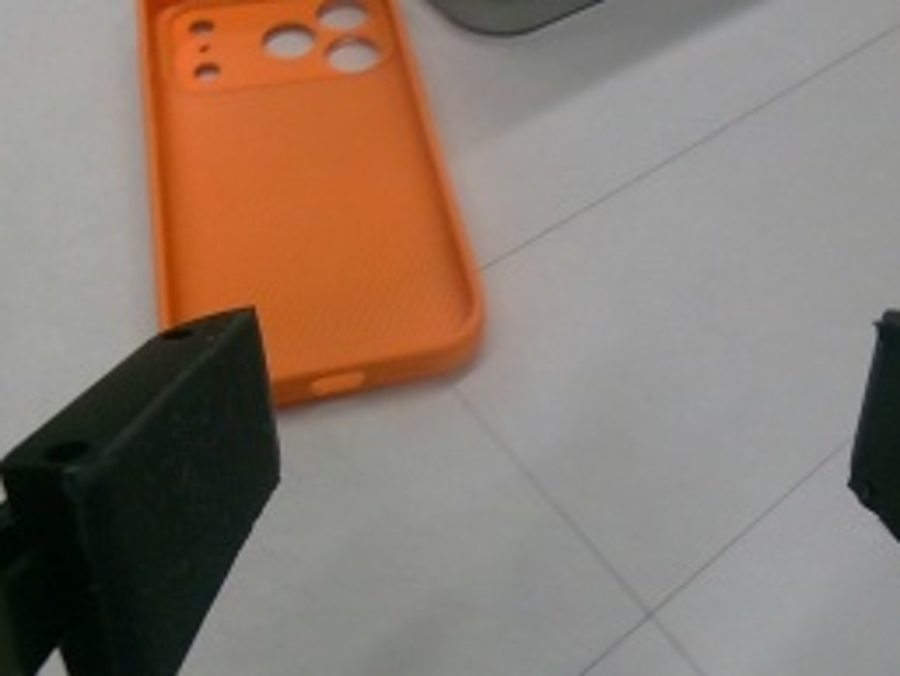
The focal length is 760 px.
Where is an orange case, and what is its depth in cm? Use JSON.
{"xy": [306, 218], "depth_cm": 20.2}
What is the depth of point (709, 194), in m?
0.218
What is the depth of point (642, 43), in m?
0.247
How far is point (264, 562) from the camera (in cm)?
16.0
